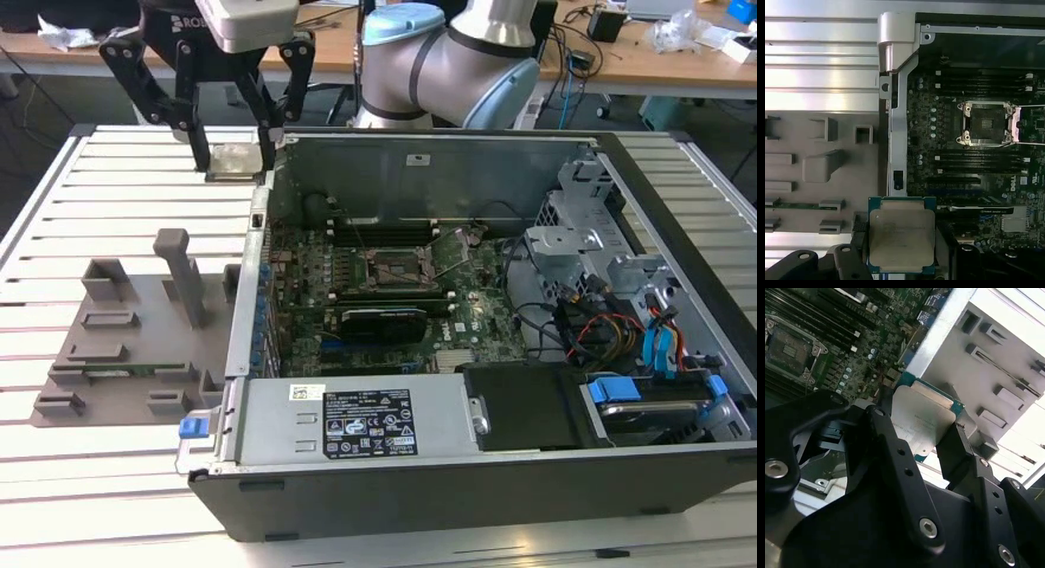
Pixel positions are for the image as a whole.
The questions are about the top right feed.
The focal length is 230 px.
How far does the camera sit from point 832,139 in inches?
14.54

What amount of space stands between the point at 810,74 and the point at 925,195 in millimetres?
285

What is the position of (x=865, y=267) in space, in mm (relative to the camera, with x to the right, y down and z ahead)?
(-15, 50, 88)

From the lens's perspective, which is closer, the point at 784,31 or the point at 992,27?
the point at 992,27

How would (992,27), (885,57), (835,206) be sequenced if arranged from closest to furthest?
(992,27)
(885,57)
(835,206)

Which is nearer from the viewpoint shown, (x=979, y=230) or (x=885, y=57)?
(x=885, y=57)

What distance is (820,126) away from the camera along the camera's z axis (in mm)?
381

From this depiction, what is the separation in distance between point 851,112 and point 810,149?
0.307ft

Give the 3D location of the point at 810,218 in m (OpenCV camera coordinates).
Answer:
(-0.164, 0.135, 0.386)

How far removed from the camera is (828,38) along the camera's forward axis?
384 mm

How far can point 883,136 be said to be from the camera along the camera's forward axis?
38.4 cm

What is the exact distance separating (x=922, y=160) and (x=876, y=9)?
269 millimetres

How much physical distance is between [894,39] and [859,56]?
17.9 cm

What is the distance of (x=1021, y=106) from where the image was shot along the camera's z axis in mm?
393

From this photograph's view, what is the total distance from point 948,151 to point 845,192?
18.8cm

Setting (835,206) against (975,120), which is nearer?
(835,206)

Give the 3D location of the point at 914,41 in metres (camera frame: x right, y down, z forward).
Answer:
(0.009, -0.100, 0.234)

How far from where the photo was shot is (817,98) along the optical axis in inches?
15.19

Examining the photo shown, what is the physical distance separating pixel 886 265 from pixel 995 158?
1.009 ft

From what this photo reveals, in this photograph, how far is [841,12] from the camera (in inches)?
15.16

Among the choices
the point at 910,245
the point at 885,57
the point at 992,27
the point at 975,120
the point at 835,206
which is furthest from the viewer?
the point at 975,120

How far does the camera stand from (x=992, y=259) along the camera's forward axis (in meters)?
0.107

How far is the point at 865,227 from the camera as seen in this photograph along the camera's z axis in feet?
0.451
